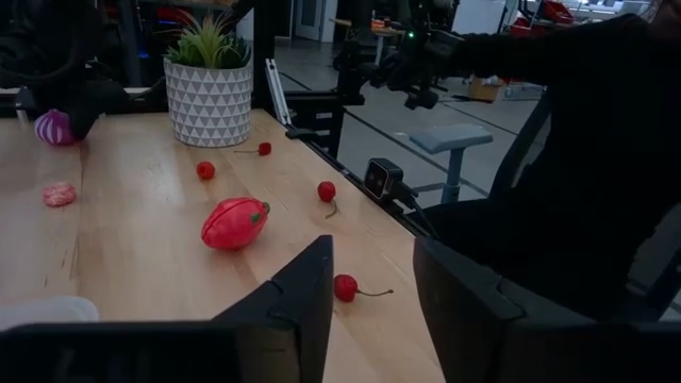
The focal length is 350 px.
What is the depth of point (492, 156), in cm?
304.1
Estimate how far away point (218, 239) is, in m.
0.332
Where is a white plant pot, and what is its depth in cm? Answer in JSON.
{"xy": [209, 92], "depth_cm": 52.0}
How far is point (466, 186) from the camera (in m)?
2.435
